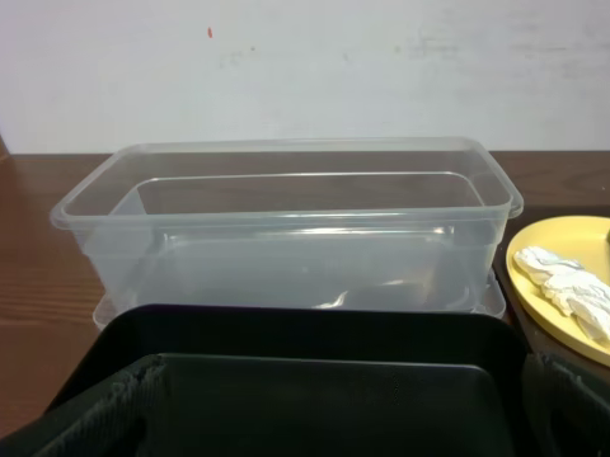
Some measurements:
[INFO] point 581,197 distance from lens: 0.444 m.
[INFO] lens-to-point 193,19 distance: 0.530 m.
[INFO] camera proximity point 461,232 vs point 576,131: Point 461,232.
